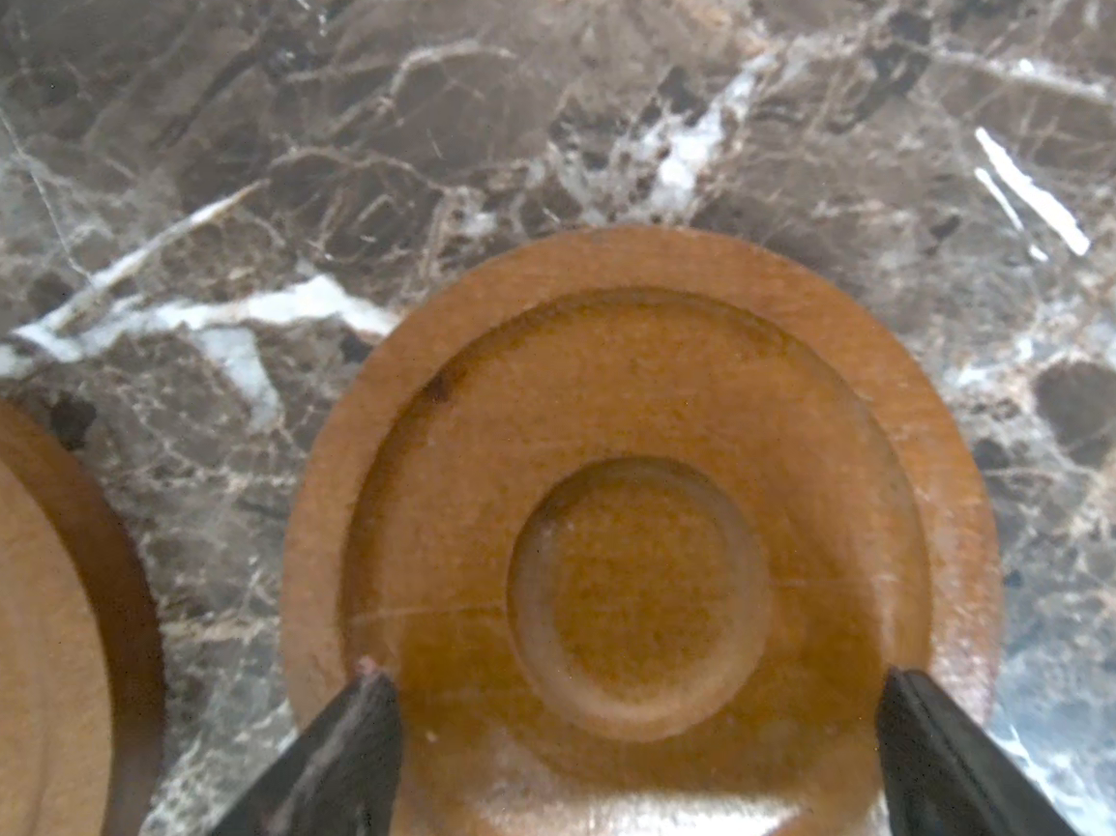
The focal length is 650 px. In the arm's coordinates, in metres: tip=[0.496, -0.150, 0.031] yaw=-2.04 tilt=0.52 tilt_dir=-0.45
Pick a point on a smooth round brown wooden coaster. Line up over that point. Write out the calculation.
Smooth round brown wooden coaster: at (639, 520)
Spot straight below the gripper: (635, 693)
Offset right in the picture ≈ 0.001 m
Offset up in the picture ≈ 0.025 m
Picture right, in the arm's axes = (cos(yaw), sin(yaw)) = (cos(-2.04), sin(-2.04)) = (-0.452, -0.892)
Picture up, in the arm's axes = (-sin(yaw), cos(yaw)) = (0.892, -0.452)
Move = offset right × picture right + offset up × picture up = 0.001 × (-0.452, -0.892) + 0.025 × (0.892, -0.452) = (0.022, -0.012) m
Target = tip + move = (0.496, -0.150) + (0.022, -0.012) = (0.518, -0.162) m
Distance to move = √(0.022² + (-0.012)²) = 0.025 m
Lined up to begin with (within 0.02 m)? 0.025 ≥ 0.02, so no
